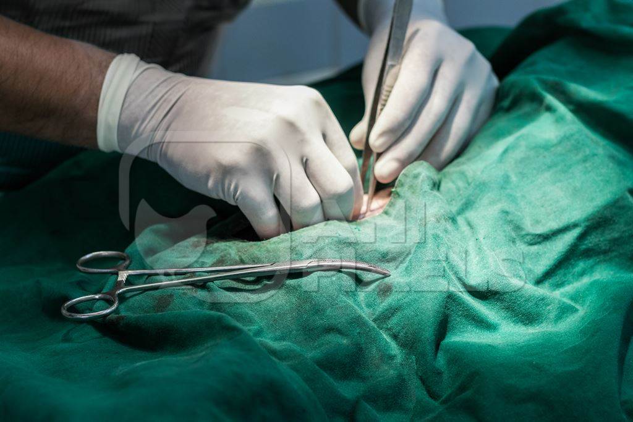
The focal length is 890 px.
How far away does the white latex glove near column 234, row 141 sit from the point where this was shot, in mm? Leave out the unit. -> 512
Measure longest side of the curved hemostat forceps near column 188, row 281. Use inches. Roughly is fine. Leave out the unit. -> 7
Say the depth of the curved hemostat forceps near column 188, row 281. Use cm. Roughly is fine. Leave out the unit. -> 46
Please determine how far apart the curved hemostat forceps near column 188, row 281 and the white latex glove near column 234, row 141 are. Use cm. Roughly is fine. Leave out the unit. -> 9
